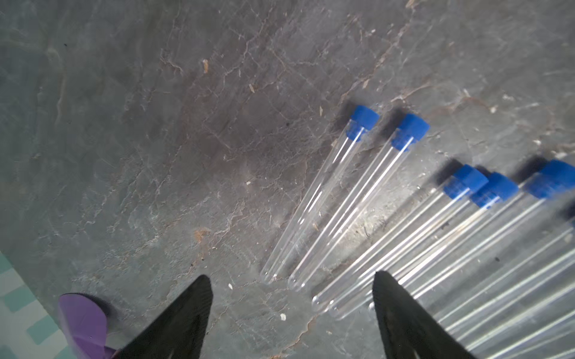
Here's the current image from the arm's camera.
With respect to the gripper tips, the lateral displacement of the test tube near x=364, y=118 is 4.9 cm right.
In the pointing direction, the distance still to close between the jaws and the test tube near x=364, y=118 is 7.1 cm.
